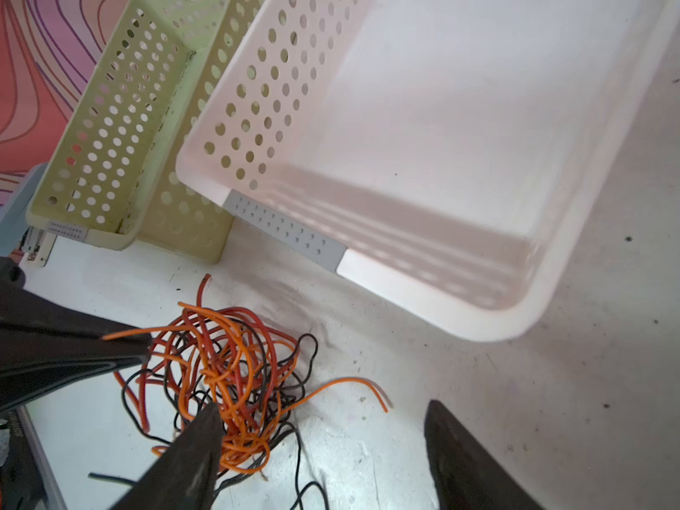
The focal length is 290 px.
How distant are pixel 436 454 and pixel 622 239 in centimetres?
14.4

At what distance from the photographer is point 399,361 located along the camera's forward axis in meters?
0.174

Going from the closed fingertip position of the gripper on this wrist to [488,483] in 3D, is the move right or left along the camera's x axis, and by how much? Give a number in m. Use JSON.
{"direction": "right", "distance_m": 0.040}

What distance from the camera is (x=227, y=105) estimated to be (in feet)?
0.642

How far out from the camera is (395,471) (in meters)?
0.159

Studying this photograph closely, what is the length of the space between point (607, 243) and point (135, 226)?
10.69 inches

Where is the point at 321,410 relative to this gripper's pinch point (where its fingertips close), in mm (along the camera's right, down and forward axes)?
(-4, 43, 89)

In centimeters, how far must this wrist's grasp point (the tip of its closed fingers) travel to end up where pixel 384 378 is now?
9.0

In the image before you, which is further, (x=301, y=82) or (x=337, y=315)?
(x=301, y=82)

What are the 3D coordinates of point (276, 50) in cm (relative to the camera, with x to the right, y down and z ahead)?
(-4.8, -14.3, 20.9)

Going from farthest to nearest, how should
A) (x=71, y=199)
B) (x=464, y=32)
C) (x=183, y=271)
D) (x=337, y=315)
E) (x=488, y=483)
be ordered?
(x=71, y=199) → (x=183, y=271) → (x=464, y=32) → (x=337, y=315) → (x=488, y=483)

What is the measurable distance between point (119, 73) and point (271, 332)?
0.351m

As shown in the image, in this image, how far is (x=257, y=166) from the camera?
23.1cm

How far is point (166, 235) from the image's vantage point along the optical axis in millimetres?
202

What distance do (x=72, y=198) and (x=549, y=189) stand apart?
0.432m

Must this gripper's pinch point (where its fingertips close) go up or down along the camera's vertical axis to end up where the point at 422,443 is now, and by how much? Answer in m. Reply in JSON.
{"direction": "down", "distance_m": 0.046}

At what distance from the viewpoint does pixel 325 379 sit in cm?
18.7

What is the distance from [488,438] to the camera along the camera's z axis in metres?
0.149

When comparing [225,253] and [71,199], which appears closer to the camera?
[225,253]

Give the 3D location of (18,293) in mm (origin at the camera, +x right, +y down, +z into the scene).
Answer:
(-122, 14, 99)

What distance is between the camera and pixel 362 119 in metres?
0.235

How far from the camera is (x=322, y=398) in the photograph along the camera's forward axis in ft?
0.607

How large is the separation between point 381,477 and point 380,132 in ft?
0.701

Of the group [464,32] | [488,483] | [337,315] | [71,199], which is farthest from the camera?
[71,199]

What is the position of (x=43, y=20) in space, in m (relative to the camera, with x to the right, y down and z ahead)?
(-0.481, -0.358, 0.424)

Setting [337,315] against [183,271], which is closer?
[337,315]

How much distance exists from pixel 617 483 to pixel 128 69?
1.704 feet
